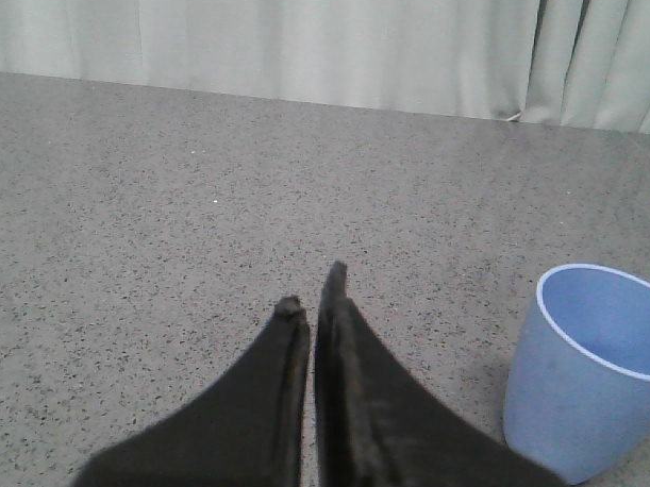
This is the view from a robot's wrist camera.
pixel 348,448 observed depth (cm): 7.2
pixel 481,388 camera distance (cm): 34.8
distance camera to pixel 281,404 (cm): 7.1
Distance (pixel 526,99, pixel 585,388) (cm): 57.3
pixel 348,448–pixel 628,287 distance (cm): 26.6
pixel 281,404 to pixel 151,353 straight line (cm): 29.6
